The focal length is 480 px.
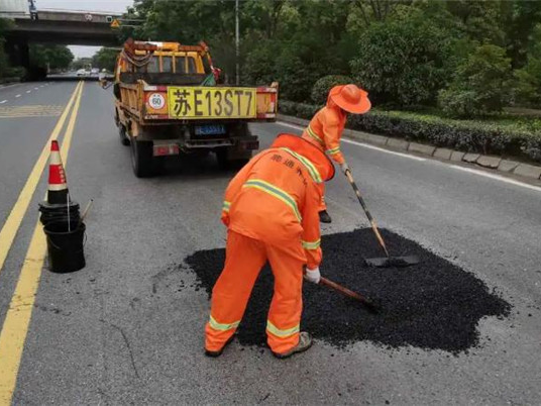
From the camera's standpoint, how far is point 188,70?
9556 millimetres

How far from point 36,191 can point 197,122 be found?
238 cm

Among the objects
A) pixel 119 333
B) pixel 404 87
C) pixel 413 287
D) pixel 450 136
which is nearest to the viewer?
pixel 119 333

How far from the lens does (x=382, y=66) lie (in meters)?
11.9

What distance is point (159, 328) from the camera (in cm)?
317

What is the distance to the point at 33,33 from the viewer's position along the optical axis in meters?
51.8

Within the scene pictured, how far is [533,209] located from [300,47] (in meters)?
11.0

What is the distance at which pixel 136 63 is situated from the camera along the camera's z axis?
9.08m

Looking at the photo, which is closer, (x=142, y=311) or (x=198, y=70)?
(x=142, y=311)

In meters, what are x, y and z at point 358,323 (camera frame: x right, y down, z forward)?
(0.58, 0.80, 3.20)

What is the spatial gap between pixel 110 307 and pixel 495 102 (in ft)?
28.6

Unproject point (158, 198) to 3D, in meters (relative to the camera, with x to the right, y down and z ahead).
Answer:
(-1.46, -0.06, 6.33)

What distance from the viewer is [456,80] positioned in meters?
10.2

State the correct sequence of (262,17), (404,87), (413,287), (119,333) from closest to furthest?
(119,333)
(413,287)
(404,87)
(262,17)

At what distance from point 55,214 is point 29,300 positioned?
29.7 inches

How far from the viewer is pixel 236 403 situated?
250 cm

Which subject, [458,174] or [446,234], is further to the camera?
[458,174]

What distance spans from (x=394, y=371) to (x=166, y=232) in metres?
2.93

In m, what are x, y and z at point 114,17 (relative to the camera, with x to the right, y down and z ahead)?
(-14.99, -17.81, 46.37)

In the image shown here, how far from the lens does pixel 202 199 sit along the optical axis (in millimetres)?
6309

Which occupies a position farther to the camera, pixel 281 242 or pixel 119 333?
pixel 119 333

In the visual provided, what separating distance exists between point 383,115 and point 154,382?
9.23 m

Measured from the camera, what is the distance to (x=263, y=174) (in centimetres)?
262
